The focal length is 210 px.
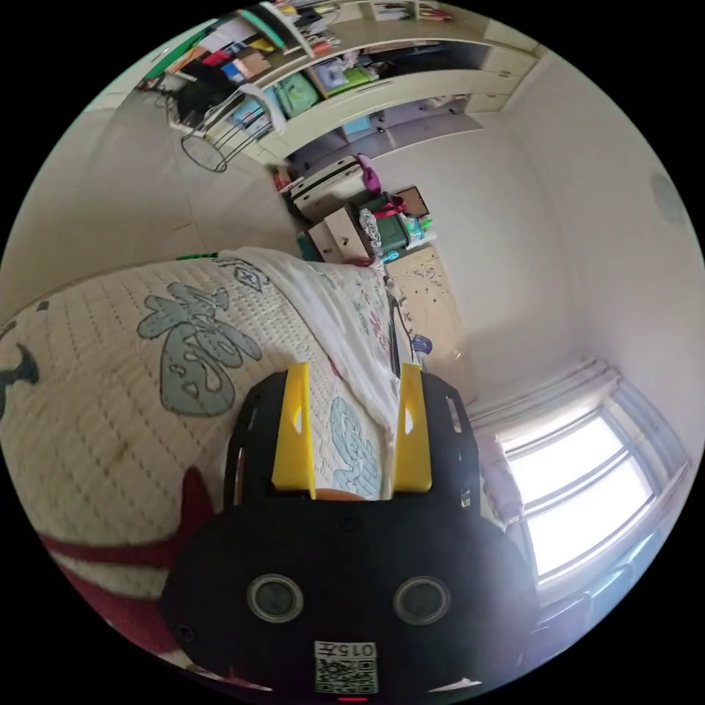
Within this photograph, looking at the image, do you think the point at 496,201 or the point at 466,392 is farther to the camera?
the point at 466,392

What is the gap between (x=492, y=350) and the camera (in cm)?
264.3

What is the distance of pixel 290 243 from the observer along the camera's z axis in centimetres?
158.4

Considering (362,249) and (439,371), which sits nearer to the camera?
(362,249)

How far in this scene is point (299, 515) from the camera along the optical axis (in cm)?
4.6

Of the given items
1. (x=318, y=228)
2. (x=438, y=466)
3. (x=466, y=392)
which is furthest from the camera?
(x=466, y=392)

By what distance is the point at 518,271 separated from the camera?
2.110 meters

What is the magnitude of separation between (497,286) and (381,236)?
168.3 cm

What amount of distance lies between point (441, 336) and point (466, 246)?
123.5 centimetres

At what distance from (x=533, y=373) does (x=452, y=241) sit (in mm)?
2420

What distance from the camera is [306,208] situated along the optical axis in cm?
179.2

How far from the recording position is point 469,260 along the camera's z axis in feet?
7.226

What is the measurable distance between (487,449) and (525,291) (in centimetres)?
215.4

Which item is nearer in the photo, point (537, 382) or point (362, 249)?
point (362, 249)

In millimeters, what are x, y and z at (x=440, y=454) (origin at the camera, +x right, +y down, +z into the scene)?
(32, 36, 70)

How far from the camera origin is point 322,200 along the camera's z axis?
1.750m

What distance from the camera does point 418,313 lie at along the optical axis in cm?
250.4

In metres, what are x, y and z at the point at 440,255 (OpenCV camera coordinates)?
(1.033, -1.288, 2.232)

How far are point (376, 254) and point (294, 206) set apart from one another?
3.853ft

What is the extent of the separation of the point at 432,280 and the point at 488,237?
3.222 ft

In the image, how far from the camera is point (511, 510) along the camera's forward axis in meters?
1.078

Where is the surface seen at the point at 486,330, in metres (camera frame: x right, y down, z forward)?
(1.812, -0.415, 2.542)

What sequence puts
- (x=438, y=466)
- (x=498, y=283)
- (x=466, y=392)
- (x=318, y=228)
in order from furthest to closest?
(x=466, y=392)
(x=498, y=283)
(x=318, y=228)
(x=438, y=466)
